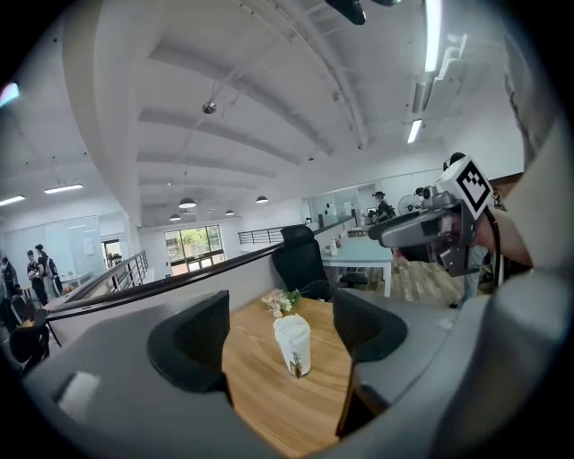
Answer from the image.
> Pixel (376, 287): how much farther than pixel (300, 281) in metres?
0.84 m.
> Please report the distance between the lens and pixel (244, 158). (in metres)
4.54 m.
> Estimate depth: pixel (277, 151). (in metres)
4.56 m.
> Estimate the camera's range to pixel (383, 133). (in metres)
3.29 m.
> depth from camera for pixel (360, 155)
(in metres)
4.40 m.
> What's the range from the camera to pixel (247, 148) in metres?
3.95 m.
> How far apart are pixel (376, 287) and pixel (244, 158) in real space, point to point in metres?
5.33 m.
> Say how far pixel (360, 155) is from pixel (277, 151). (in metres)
3.17 m.
